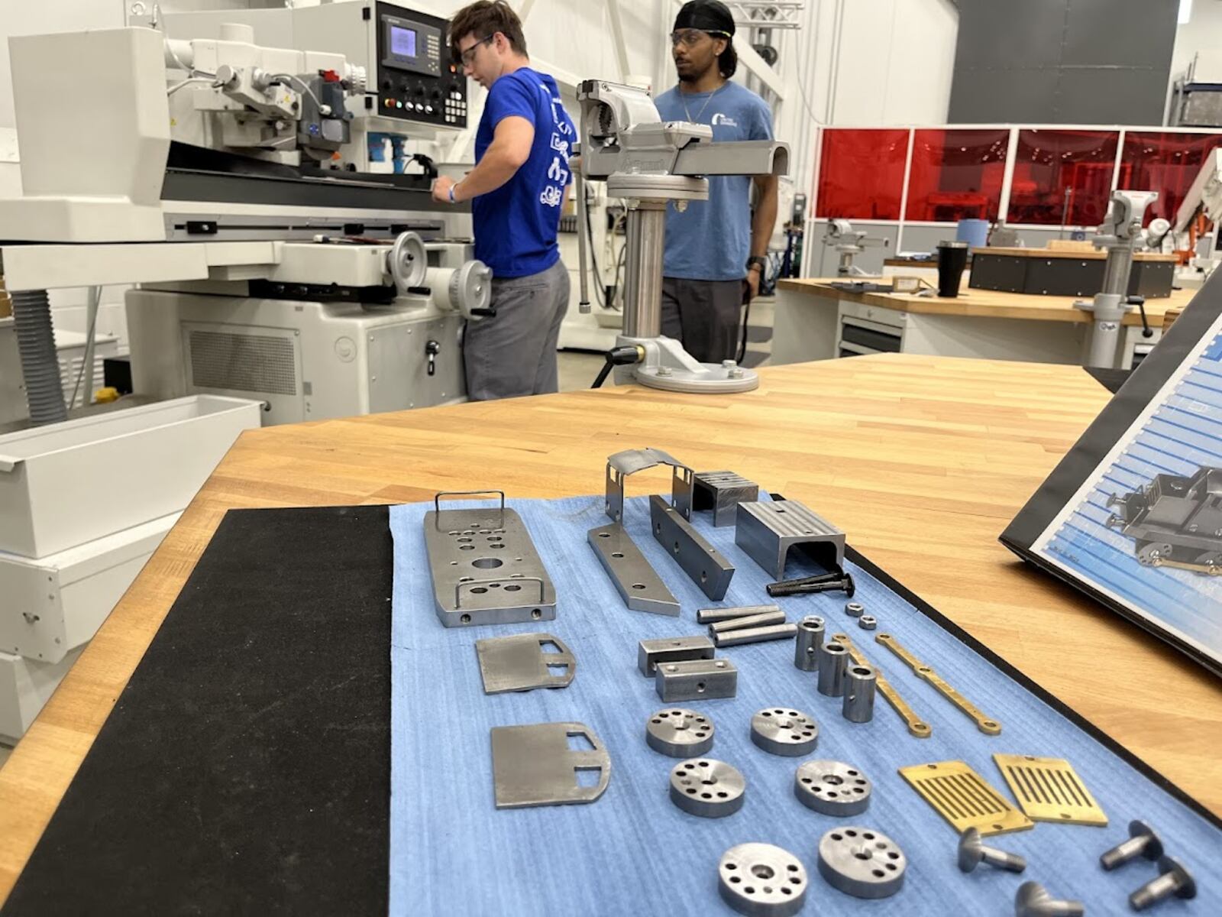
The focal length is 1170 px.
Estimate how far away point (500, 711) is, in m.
1.220
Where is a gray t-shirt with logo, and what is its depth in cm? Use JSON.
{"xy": [727, 195], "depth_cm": 371.5}
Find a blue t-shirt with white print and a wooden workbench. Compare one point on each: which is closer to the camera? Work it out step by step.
Blue t-shirt with white print: at (529, 187), depth ≈ 349.4 cm
Wooden workbench: at (948, 322), depth ≈ 400.6 cm
Compare the depths: 349.4 < 400.6
Answer: blue t-shirt with white print
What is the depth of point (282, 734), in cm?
119.3
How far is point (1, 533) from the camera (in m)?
2.271
